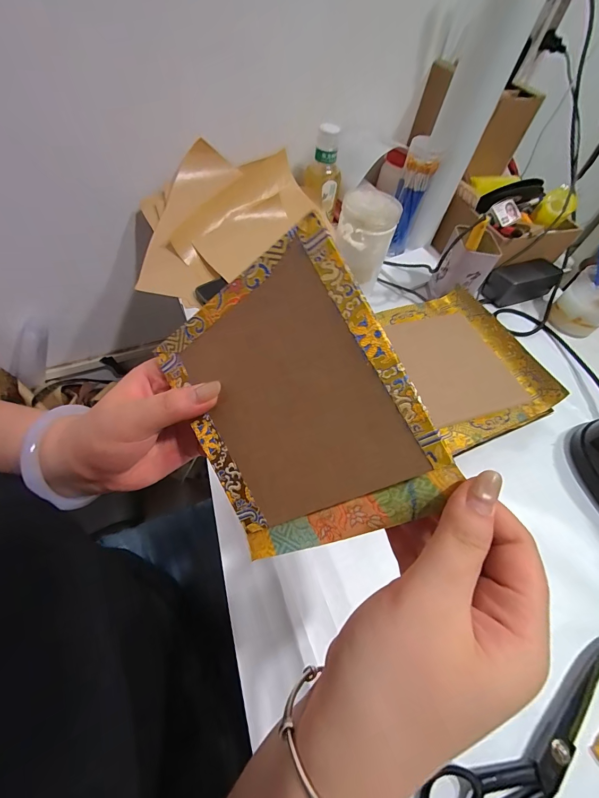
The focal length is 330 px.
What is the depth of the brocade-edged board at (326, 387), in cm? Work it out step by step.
Edges: (263, 254), (410, 521)
True size: about 17.6 cm
Size in pixels = sqrt((410 - 263)^2 + (521 - 254)^2) = 305 px
Distance from the camera = focal length * true size / size in pixels = 330 * 17.6 / 305 = 19.0 cm
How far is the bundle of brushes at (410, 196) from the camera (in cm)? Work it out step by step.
Edges: (428, 136), (394, 256)
True size: about 22.2 cm
Size in pixels = sqrt((428 - 394)^2 + (256 - 136)^2) = 125 px
Distance from the camera = focal length * true size / size in pixels = 330 * 22.2 / 125 = 58.6 cm
